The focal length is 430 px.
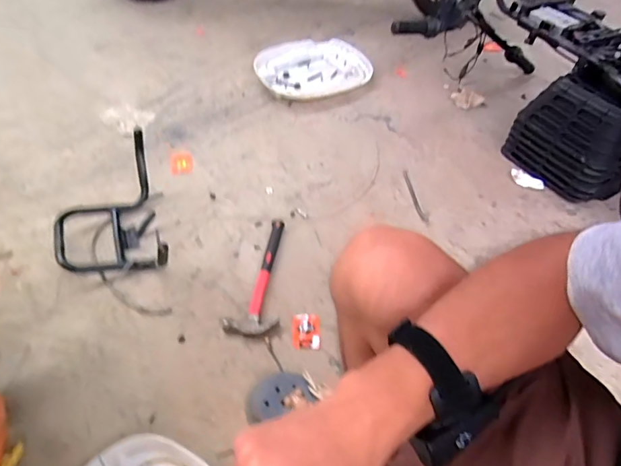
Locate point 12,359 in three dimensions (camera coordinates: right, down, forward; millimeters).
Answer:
(-521, 221, 740)

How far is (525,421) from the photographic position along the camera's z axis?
0.34 meters

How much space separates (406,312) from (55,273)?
2.512 ft

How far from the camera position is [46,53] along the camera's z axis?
1289 millimetres

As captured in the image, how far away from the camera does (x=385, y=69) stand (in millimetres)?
1449

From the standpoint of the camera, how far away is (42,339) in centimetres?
76.4

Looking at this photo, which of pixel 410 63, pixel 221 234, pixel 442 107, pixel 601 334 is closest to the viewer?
pixel 601 334

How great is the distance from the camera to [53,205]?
3.094 feet

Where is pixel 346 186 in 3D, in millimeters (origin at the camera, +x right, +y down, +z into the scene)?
(86, -113, 1027)

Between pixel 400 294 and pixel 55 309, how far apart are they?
0.72 meters

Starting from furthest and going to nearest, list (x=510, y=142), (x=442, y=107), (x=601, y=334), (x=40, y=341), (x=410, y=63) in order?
(x=410, y=63)
(x=442, y=107)
(x=510, y=142)
(x=40, y=341)
(x=601, y=334)

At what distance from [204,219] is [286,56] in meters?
0.68

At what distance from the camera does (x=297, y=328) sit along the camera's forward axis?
80.5 cm

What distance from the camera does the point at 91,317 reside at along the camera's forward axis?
0.79m

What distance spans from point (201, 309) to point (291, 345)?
0.612 ft

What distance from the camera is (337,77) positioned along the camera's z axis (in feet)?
4.25

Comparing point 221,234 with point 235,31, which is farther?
point 235,31

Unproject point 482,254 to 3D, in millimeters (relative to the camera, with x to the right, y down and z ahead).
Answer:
(378, 48, 938)

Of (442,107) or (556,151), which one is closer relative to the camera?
(556,151)

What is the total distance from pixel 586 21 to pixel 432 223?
619 millimetres

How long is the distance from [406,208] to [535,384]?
68.8 centimetres

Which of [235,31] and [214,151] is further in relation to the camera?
[235,31]

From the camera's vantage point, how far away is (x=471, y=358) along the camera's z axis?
296 mm
